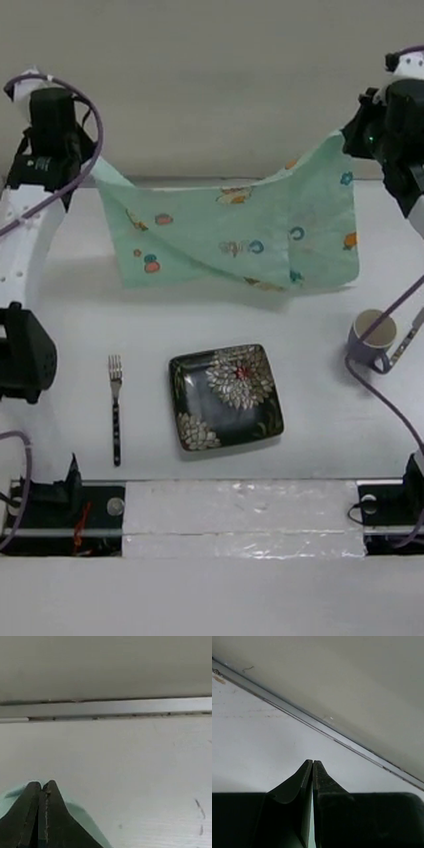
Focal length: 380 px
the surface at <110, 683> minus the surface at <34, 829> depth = 431 mm.
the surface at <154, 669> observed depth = 497 mm.
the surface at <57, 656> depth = 471 mm.
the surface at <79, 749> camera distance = 517 mm.
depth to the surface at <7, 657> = 473 mm.
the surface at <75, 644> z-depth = 450 mm.
